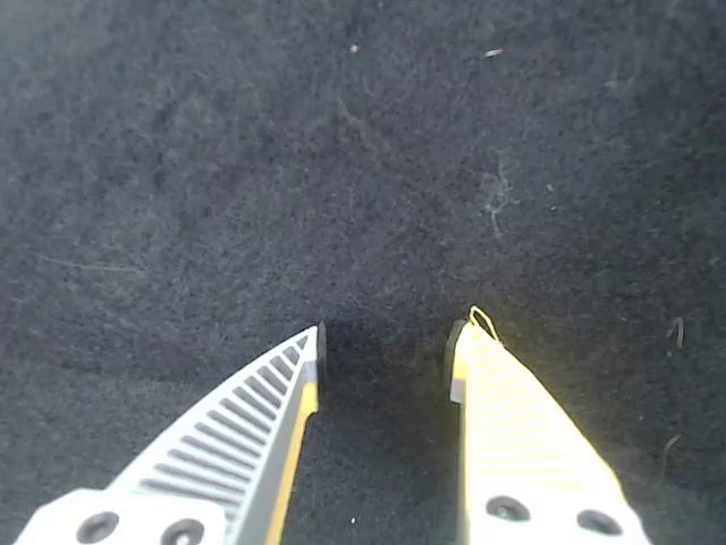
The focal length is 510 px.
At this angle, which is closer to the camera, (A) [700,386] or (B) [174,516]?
(B) [174,516]

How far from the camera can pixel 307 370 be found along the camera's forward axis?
106 millimetres

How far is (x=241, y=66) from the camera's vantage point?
10.3cm

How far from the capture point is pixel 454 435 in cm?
12.4

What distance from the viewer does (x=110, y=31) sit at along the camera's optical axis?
0.10 meters

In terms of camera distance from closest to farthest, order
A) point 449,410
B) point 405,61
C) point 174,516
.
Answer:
point 174,516 → point 405,61 → point 449,410

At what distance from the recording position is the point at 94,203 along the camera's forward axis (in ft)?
0.37

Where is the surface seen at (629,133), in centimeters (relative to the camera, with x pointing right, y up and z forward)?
(5.5, 2.6, 10.2)

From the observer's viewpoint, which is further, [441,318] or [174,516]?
[441,318]

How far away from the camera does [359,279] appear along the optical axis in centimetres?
11.4

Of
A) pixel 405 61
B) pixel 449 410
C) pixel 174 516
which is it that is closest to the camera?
pixel 174 516

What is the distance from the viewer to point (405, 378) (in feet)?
0.40

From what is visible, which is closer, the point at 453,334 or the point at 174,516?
the point at 174,516

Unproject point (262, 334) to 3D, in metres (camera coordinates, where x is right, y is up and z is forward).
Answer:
(-0.020, -0.016, 0.120)

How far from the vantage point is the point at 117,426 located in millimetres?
129

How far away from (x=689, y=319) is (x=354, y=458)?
8.2cm

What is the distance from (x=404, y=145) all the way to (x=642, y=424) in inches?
3.34

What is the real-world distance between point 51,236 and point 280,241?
51mm

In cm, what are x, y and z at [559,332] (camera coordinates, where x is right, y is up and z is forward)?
(4.7, -1.5, 11.5)

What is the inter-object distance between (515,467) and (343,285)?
0.169ft

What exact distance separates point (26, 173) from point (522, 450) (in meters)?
0.11

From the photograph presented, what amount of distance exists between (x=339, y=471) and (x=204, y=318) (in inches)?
2.00

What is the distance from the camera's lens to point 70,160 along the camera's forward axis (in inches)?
4.34
